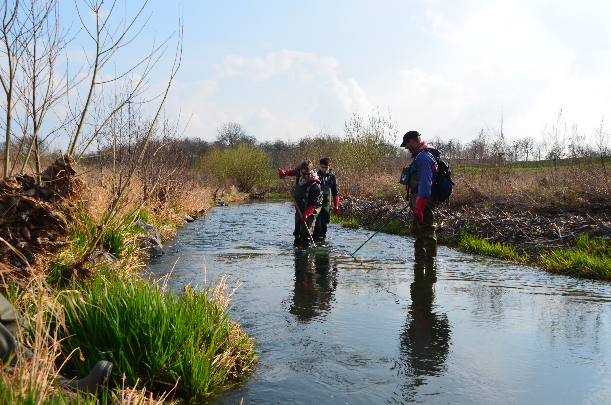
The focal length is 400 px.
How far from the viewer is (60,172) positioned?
4.22 metres

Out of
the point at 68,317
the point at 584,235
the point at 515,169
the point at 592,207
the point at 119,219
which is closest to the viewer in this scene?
the point at 68,317

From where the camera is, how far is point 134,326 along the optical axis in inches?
109

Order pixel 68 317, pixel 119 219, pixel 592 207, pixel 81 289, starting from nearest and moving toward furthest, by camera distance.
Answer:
pixel 68 317, pixel 81 289, pixel 119 219, pixel 592 207

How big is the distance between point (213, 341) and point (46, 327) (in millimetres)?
1171

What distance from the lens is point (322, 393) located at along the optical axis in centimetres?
283

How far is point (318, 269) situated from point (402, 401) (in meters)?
4.46

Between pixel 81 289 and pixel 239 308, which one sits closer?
pixel 81 289

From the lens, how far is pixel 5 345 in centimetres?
230

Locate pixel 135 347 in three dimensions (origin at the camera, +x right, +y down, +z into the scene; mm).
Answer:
(-1162, 991, 2766)

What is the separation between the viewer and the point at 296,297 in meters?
5.29

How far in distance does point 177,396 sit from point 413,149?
18.2ft

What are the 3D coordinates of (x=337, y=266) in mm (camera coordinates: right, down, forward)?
(588, 1188, 7480)

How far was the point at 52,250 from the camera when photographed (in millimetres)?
4273

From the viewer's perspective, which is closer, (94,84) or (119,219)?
(94,84)

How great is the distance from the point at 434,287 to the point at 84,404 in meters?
4.86

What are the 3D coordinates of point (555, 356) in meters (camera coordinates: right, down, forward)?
(2.13, 1.32, 3.46)

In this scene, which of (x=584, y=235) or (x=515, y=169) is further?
(x=515, y=169)

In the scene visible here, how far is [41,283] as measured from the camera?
108 inches

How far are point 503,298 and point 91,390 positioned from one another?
4834 millimetres

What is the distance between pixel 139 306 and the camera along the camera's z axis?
113 inches

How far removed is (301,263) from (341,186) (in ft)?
50.1

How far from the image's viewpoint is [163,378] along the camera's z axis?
2740 mm
